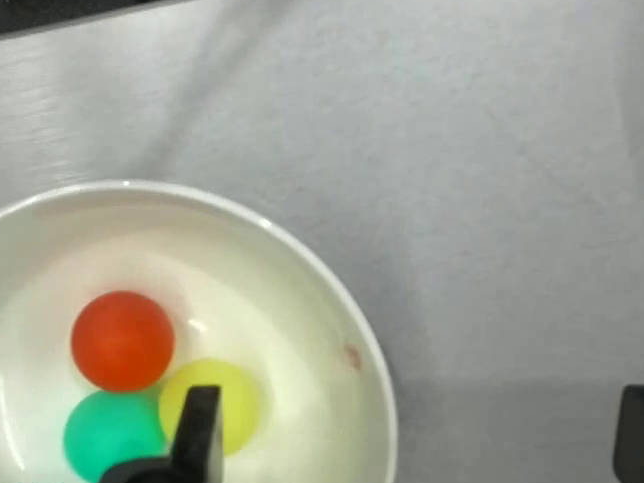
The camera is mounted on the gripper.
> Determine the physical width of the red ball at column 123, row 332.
Just about 4.0 cm.
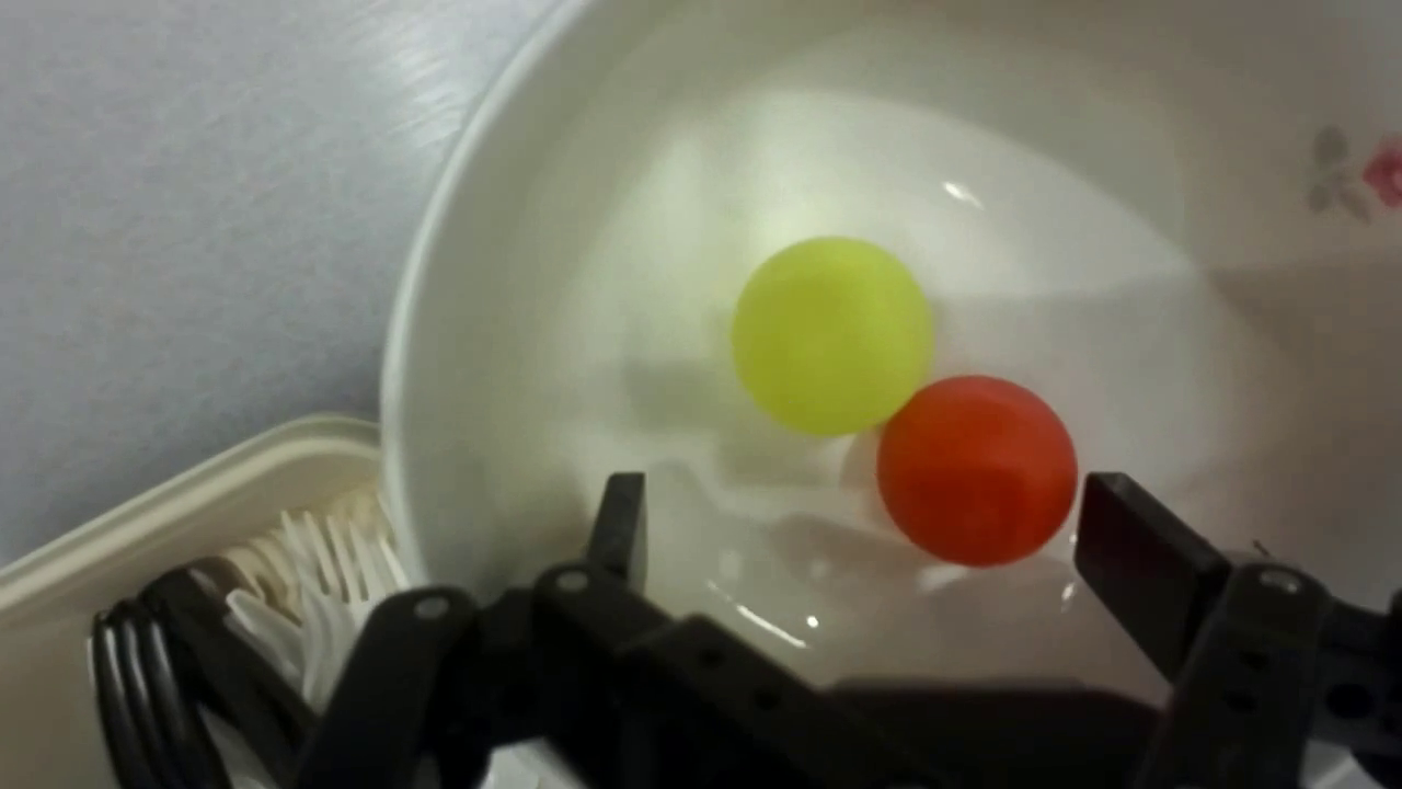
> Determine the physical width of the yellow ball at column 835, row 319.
Just about 4.4 cm.
